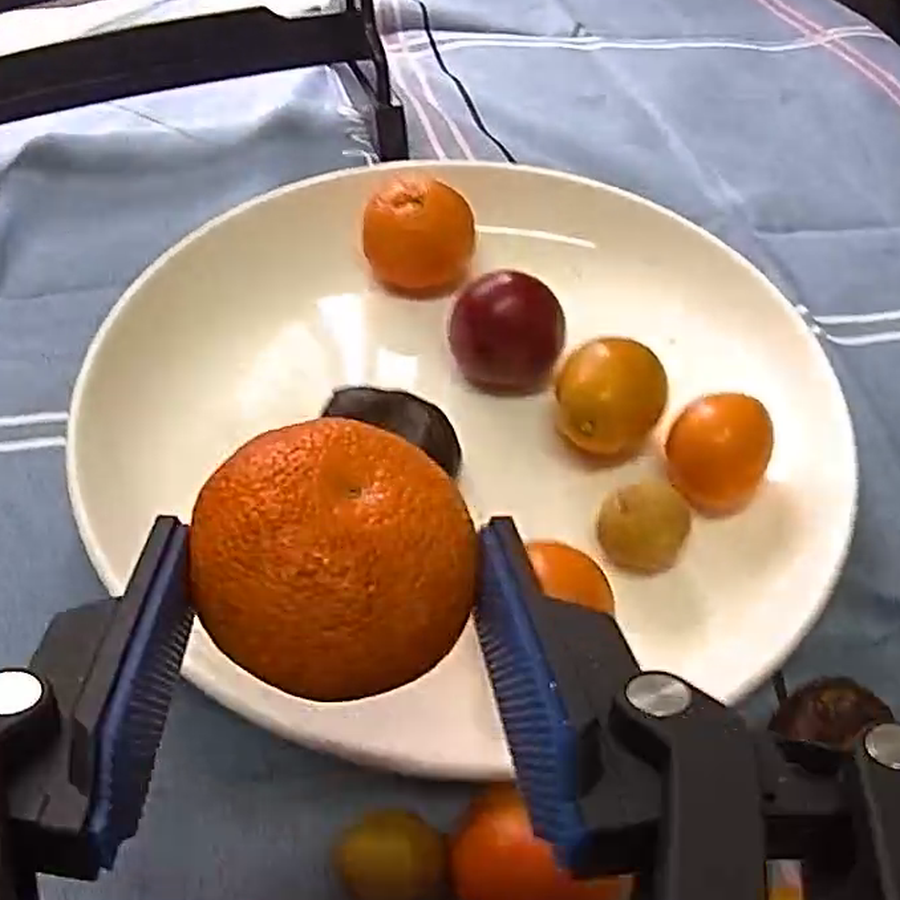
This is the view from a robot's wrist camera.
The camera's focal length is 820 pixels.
[request] Which side, right or left, should the arm veer to avoid clipping the white plate at 235,336?
[reply] Right.
[request] To spot the white plate at 235,336 near the beginning of an edge-to-edge sweep of the photo, should the sweep begin at the right or left edge?
[reply] Left.
